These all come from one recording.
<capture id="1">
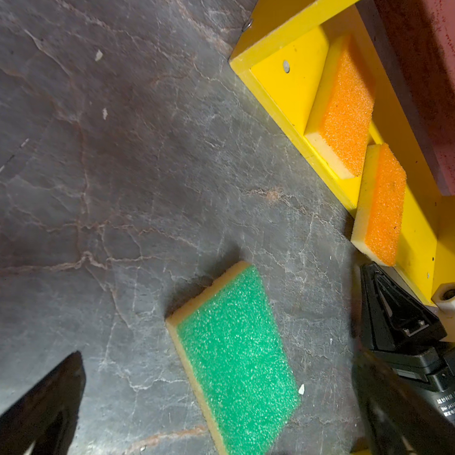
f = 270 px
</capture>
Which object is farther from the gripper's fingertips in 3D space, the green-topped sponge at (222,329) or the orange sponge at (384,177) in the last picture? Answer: the orange sponge
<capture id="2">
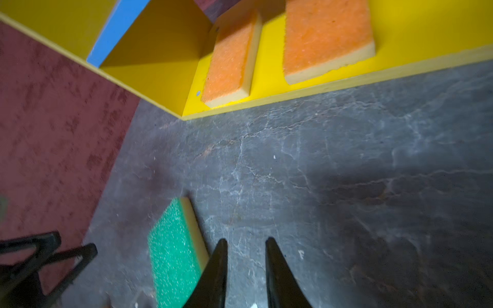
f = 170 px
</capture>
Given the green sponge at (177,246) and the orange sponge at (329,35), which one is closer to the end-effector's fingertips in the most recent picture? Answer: the green sponge
